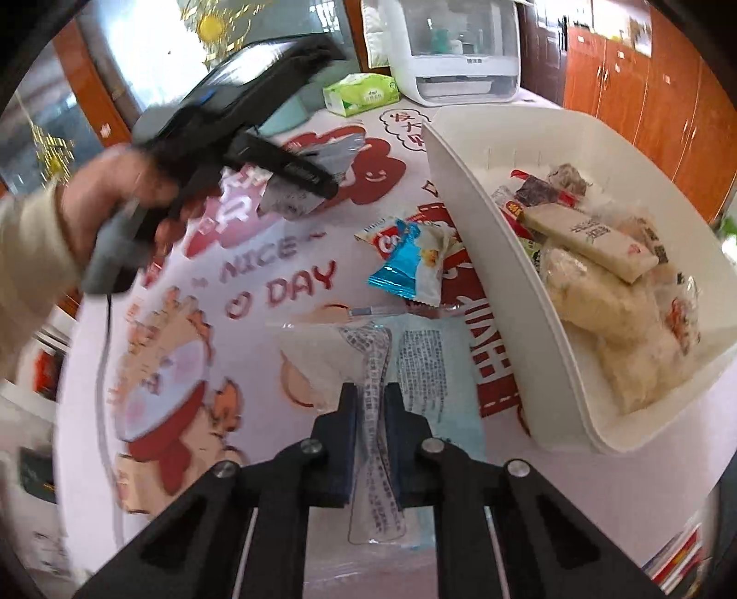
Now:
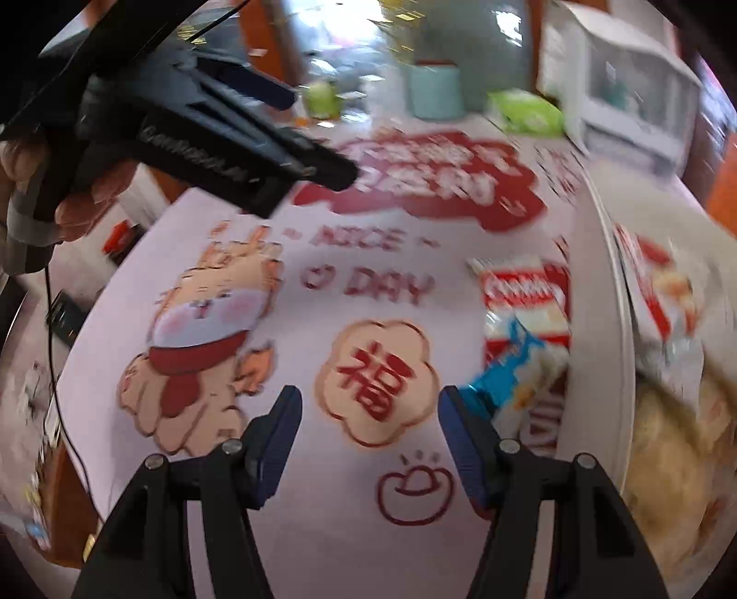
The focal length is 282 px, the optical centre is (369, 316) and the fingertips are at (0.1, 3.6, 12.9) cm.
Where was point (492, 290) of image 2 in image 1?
[386, 246]
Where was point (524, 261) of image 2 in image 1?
[403, 214]
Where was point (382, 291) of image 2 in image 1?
[298, 291]
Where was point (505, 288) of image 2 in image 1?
[397, 240]
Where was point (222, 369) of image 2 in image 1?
[198, 423]
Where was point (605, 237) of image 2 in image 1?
[456, 161]
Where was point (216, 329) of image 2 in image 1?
[175, 393]
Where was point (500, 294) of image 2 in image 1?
[394, 246]
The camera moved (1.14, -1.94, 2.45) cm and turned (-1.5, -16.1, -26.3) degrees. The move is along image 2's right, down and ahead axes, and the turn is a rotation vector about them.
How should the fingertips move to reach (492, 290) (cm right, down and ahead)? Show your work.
Match in image 1: (386, 246)
Lens distortion: small
Corrected for the turn = (386, 246) rotated by (1.5, 16.1, 26.3) degrees = (501, 268)
Shift in y = 268 − 290 = -22 px
Pixels from centre = 268 − 316 = -48 px
Depth = (focal length × move down − pixels from centre × move ahead) / shift = (282 × (-1.94) − (-48) × 2.45) / (-22) = (-547.08 − (-117.6)) / (-22) = -429.48 / (-22) = 19.5 cm
Right of the camera ≈ 9.2 cm
Down from the camera ≈ -2.0 cm
From the fingertips = (right, down, depth) − fingertips = (9.2, -2.0, 19.5) − (0.1, 3.6, 12.9) = (9.1, -5.6, 6.6) cm
Would the fingertips close on that exact spot? no
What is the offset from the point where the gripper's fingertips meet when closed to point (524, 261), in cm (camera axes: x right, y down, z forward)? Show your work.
Match in image 1: (403, 214)
Lens distortion: too large to triangulate
Estimated depth ≈ 20.0 cm
Right of the camera ≈ 12.6 cm
Down from the camera ≈ -4.4 cm
From the fingertips = (right, down, depth) − fingertips = (12.6, -4.4, 20.0) − (0.1, 3.6, 12.9) = (12.5, -8.0, 7.1) cm
Would the fingertips close on that exact spot? no
